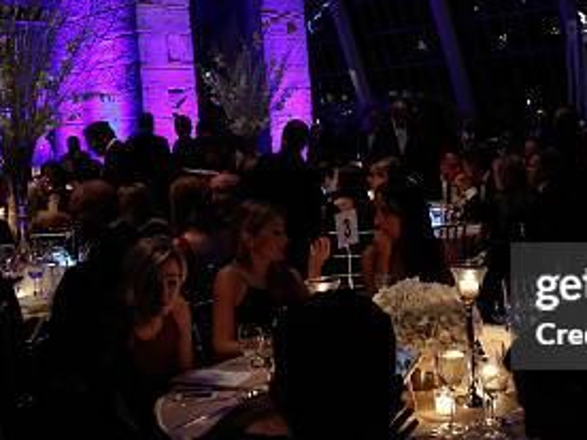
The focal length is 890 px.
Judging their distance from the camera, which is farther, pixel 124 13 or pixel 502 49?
pixel 502 49

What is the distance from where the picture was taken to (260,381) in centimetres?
310

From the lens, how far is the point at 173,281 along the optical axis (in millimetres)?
3320

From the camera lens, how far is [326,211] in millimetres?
7351

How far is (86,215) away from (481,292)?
2415 mm

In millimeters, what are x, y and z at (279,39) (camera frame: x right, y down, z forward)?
(-150, -1998, 9789)

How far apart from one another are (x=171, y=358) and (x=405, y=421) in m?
1.32

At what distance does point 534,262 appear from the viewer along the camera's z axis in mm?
3547

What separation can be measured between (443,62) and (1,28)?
1882 cm

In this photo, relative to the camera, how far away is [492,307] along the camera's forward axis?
3553 mm

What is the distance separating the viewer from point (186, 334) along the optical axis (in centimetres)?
360

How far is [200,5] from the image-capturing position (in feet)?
34.6

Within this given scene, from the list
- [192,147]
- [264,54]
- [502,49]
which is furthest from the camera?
[502,49]

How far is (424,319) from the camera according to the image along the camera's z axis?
8.75 feet

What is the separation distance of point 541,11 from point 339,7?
6023 millimetres

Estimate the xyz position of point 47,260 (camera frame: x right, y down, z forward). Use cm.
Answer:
(-153, 25, 584)

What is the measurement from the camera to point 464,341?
2.69 meters

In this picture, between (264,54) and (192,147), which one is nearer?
(192,147)

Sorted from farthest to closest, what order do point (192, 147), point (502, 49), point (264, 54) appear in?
point (502, 49) > point (264, 54) > point (192, 147)

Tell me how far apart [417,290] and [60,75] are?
4.30 metres

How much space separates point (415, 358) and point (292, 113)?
7612 mm

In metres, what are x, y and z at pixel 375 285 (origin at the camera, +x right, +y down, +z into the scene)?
(0.52, 0.41, 5.58)
